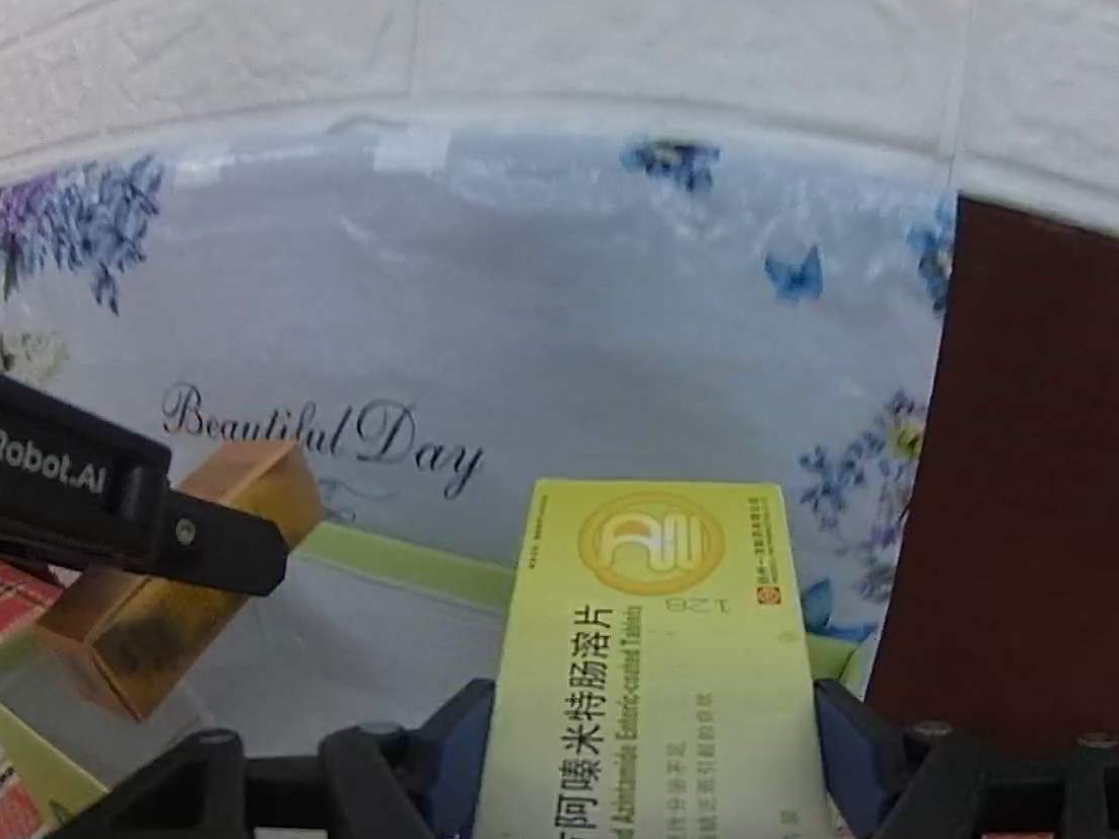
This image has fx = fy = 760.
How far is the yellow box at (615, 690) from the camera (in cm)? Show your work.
True size ≈ 5.9 cm
Endpoints: (495, 690), (813, 690)
Size in pixels = 813 − 495 = 318 px
Depth = focal length × true size ÷ size in pixels = 760 × 5.9 ÷ 318 = 14.1 cm
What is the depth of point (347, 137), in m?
0.24
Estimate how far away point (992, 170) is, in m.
0.22
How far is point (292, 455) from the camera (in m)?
0.18
